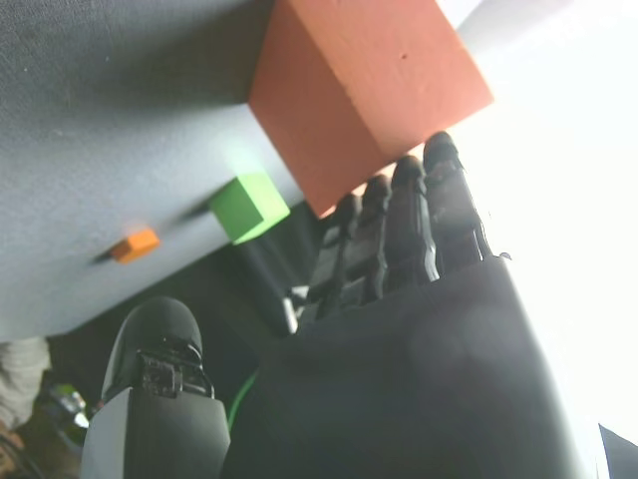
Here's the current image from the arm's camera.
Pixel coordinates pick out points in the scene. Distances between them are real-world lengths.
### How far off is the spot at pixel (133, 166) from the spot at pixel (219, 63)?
About 10.3cm

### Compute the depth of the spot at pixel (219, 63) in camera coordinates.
About 19.3cm

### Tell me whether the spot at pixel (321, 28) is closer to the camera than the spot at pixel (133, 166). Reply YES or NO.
YES

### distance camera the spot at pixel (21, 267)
About 27.7cm

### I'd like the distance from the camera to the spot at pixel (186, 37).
About 16.0cm

